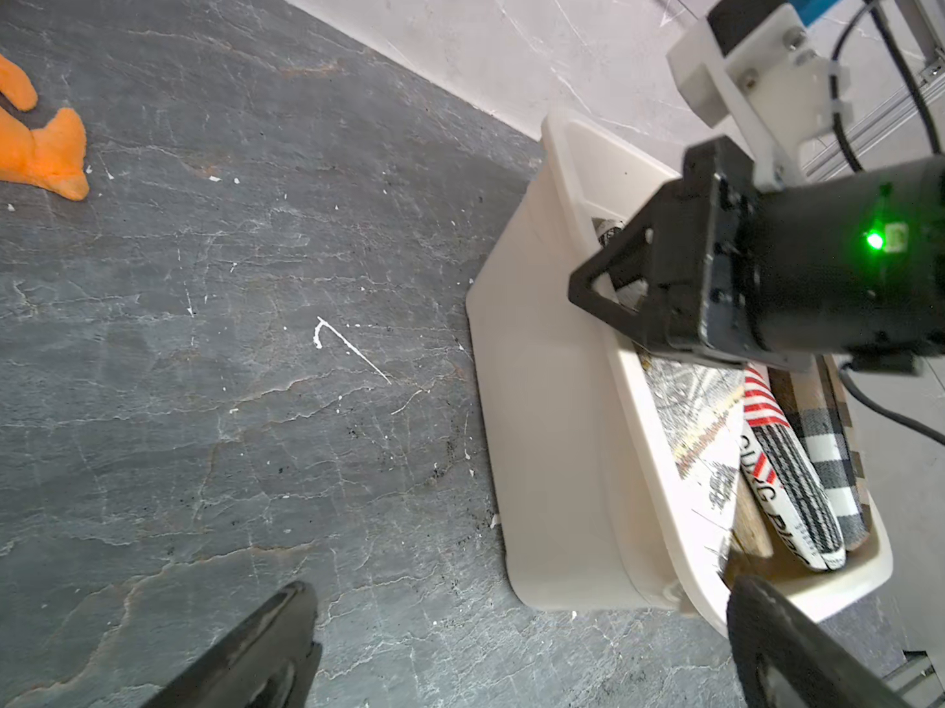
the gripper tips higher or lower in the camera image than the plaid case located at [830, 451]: Lower.
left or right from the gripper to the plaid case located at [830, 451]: Right.
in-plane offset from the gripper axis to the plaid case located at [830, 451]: Right: 8.1 inches, then down: 3.6 inches.
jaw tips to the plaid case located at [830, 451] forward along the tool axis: 6.9 inches.
